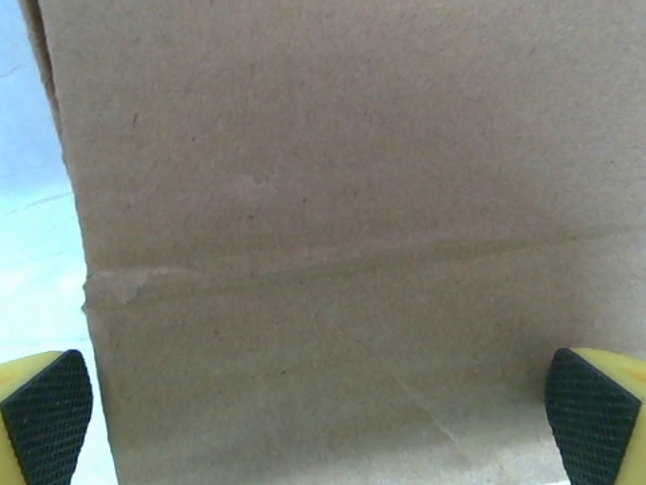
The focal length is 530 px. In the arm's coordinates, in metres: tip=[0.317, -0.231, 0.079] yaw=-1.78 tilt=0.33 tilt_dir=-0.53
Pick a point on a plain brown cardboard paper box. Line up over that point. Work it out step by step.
Plain brown cardboard paper box: pixel (402, 116)
Going straight down, the gripper lands at: (306, 333)
Error right in the image ≈ 0.021 m
Error up in the image ≈ 0.045 m
Image right, in the arm's axes = (cos(yaw), sin(yaw)) = (cos(-1.78), sin(-1.78)) = (-0.208, -0.978)
Image up, in the arm's axes = (-sin(yaw), cos(yaw)) = (0.978, -0.208)
Move = error right · image right + error up · image up = 0.021 · (-0.208, -0.978) + 0.045 · (0.978, -0.208) = (0.040, -0.030) m
Target = tip + move = (0.317, -0.231) + (0.040, -0.030) = (0.357, -0.261) m
Length of the move = √(0.040² + (-0.030)²) = 0.050 m
Already lined up (within 0.02 m)? 0.050 ≥ 0.02, so no
